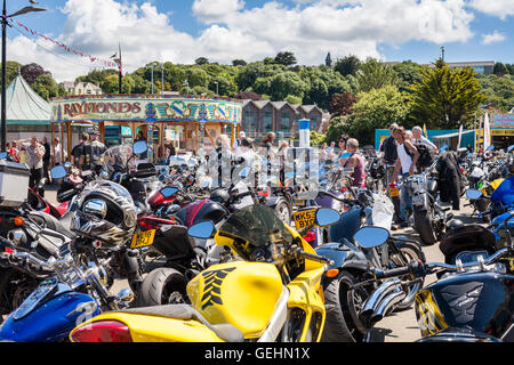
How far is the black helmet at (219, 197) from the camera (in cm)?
761.3
